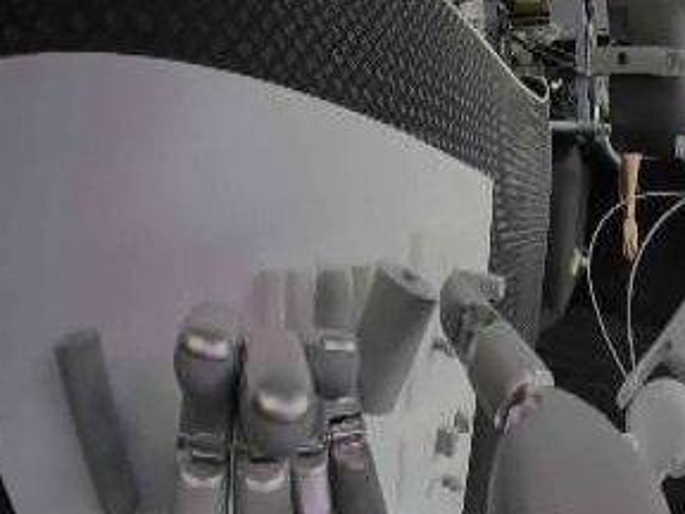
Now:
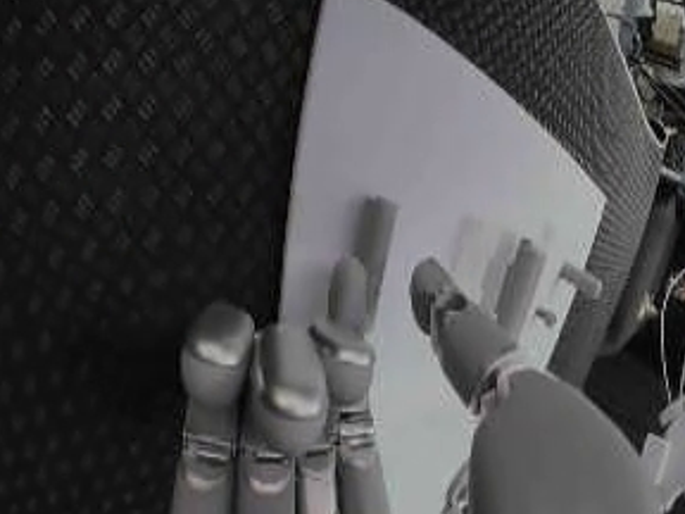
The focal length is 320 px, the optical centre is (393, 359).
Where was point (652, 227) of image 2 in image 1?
[559, 185]
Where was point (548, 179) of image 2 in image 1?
[385, 206]
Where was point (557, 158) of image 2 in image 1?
[393, 171]
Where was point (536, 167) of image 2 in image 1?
[358, 201]
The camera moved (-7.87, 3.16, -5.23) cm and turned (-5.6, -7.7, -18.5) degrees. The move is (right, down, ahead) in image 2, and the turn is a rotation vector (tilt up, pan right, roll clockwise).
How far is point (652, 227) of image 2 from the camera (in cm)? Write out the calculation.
Same point in image 1: (559, 185)
Lens distortion: too large to triangulate
Estimated depth ≈ 103.8 cm
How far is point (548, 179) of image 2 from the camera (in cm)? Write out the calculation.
Same point in image 1: (385, 206)
Lens distortion: too large to triangulate
Estimated depth ≈ 22.2 cm
